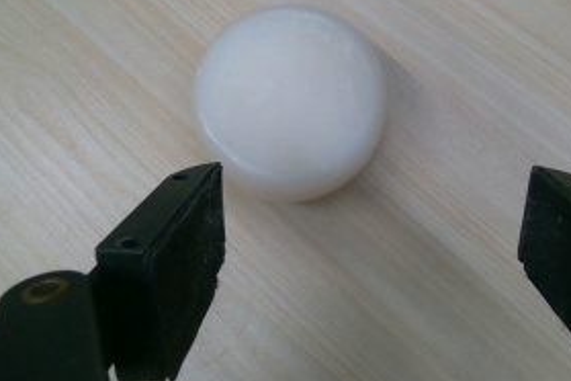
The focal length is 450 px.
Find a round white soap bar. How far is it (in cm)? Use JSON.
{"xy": [291, 85], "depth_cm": 14.1}
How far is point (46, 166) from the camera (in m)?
0.176
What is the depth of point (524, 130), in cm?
17.5
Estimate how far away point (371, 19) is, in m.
0.183
